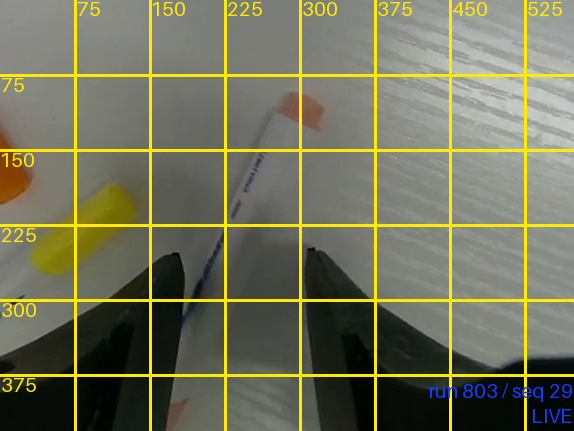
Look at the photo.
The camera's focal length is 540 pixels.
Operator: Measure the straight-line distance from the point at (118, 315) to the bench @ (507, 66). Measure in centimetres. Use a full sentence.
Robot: Going straight from the point at (118, 315) to the bench @ (507, 66) covers 11.5 cm.
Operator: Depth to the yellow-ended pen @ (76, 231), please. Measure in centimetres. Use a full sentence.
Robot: The yellow-ended pen @ (76, 231) lies at roughly 14.9 cm from the camera.
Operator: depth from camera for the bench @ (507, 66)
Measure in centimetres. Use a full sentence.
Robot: The photo places the bench @ (507, 66) at a depth of 14.3 cm.
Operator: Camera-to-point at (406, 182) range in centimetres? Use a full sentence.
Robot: The point at (406, 182) lies at roughly 14.9 cm from the camera.
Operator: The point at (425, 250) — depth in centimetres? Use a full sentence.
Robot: Seen from the camera, the point at (425, 250) lies at a depth of 15.2 cm.
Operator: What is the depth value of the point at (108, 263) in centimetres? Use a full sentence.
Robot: The point at (108, 263) has a depth from the camera of 15.8 cm.
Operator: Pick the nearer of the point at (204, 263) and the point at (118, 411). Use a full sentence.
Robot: Out of the point at (204, 263) and the point at (118, 411), closest to the camera is the point at (118, 411).
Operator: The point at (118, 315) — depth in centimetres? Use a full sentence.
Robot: From the viewpoint of this photo, the point at (118, 315) is 9.6 cm away.
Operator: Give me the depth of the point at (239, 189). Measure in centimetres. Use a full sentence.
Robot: From the viewpoint of this photo, the point at (239, 189) is 15.2 cm away.
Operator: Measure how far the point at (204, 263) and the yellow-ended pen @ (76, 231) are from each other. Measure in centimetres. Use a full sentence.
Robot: Between the point at (204, 263) and the yellow-ended pen @ (76, 231), the distance is 3.7 cm.
